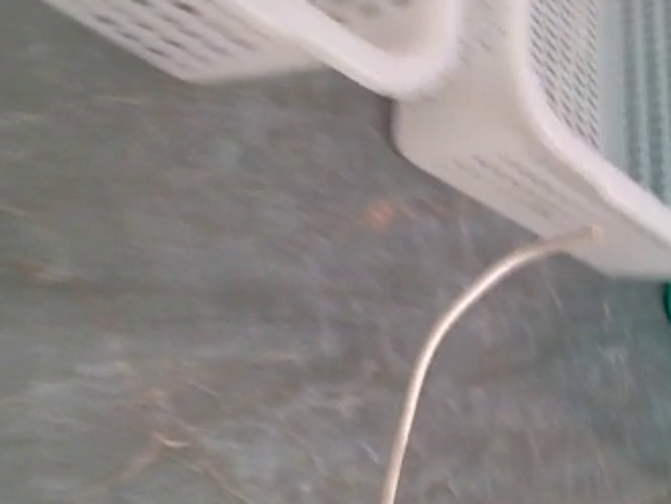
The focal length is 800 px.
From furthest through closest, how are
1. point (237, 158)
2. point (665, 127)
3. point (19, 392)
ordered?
point (665, 127)
point (237, 158)
point (19, 392)

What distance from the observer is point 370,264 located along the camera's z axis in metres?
0.364

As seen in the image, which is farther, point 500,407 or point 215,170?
point 500,407

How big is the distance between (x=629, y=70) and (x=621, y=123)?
0.135ft

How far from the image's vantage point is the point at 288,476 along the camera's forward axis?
12.12 inches

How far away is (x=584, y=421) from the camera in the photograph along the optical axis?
44.8 cm

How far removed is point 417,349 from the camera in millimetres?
371

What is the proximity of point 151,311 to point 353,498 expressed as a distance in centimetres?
11.6

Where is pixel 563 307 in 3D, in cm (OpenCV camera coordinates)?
(13.3, 3.2, 46.1)

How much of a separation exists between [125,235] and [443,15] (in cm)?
13.3

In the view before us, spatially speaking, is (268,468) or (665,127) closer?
(268,468)

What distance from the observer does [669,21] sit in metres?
0.533

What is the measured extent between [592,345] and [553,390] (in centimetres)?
5.4

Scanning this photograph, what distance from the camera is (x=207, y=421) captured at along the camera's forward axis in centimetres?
29.0

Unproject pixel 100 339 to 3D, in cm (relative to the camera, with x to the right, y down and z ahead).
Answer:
(-7.8, 3.0, 27.1)

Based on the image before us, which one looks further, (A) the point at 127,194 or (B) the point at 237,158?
(B) the point at 237,158

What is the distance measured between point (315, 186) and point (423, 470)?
135 mm

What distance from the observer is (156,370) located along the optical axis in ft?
0.925

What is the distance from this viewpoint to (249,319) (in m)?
0.313

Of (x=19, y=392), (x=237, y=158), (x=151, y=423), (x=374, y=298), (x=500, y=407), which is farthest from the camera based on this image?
(x=500, y=407)

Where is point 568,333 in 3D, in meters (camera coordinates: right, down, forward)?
(0.134, 0.047, 0.457)

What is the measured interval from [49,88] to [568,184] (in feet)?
0.678

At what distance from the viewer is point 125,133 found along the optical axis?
29.5 centimetres
